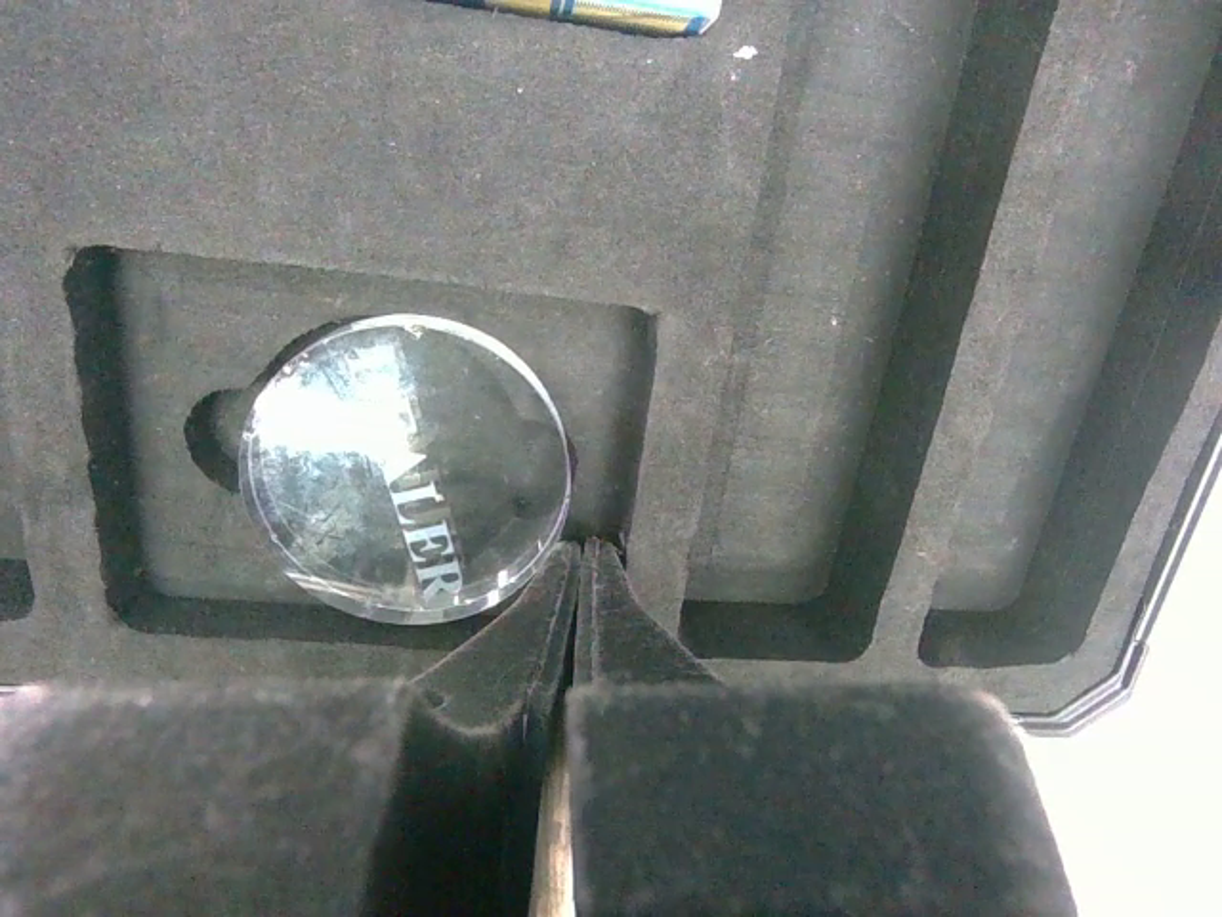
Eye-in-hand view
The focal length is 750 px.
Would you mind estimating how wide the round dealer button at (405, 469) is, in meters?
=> 0.056 meters.
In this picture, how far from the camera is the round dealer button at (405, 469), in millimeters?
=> 132 millimeters.
